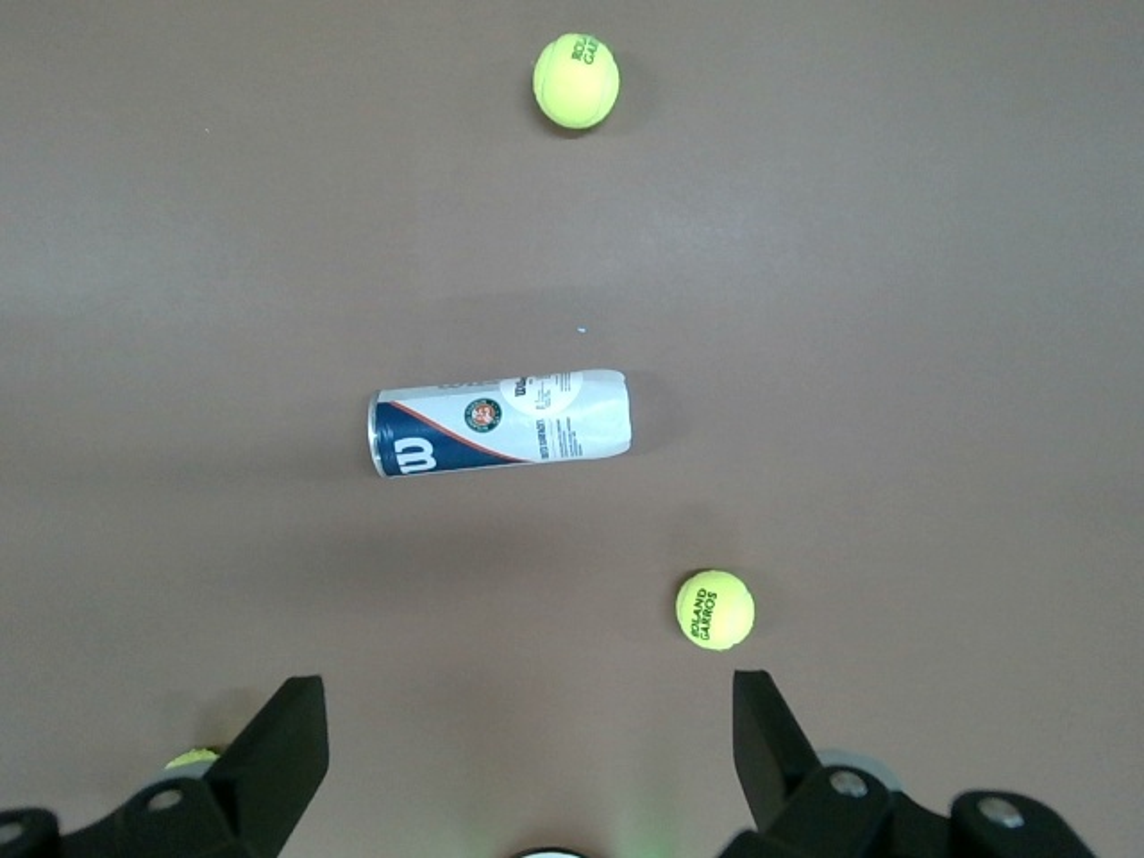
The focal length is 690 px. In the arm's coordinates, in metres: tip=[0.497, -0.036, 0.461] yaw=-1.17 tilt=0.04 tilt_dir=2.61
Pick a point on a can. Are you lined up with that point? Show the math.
Can: pixel (565, 415)
Spot straight below the gripper: (574, 436)
Offset right in the image ≈ -0.006 m
Offset up in the image ≈ 0.017 m
Image right, in the arm's axes = (cos(yaw), sin(yaw)) = (cos(-1.17), sin(-1.17)) = (0.390, -0.921)
Image up, in the arm's axes = (-sin(yaw), cos(yaw)) = (0.921, 0.390)
Move = offset right × image right + offset up × image up = -0.006 × (0.390, -0.921) + 0.017 × (0.921, 0.390) = (0.013, 0.012) m
Goal = tip + move = (0.497, -0.036) + (0.013, 0.012) = (0.510, -0.024) m
Distance to move = √(0.013² + 0.012²) = 0.018 m
Lined up (within 0.02 m)? 0.018 < 0.02, so yes
